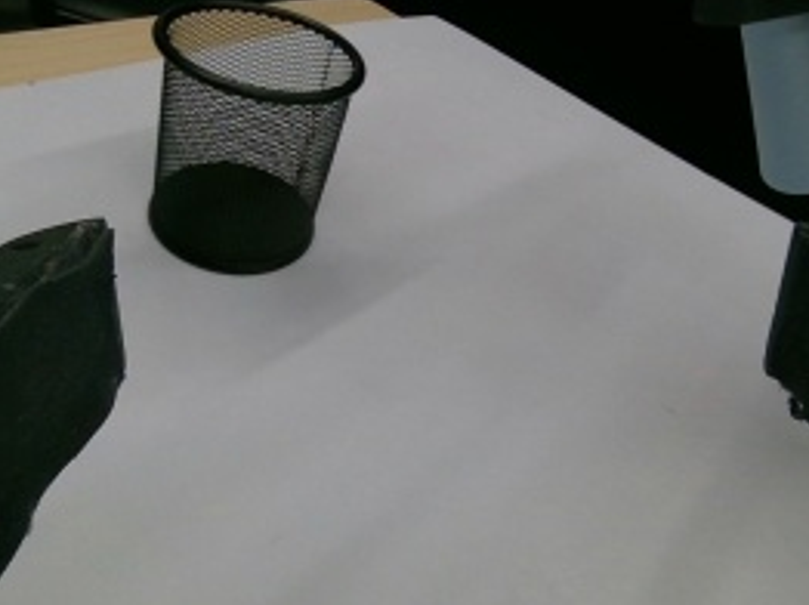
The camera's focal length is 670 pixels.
**If this photo were rotated a quarter turn anticlockwise, which part would the cup end up in, bottom or top?
(A) top (B) bottom**
B

**If the goal is to get the cup nearer the photo's vertical midline, should I tap its left or right side?
(A) left (B) right**
A

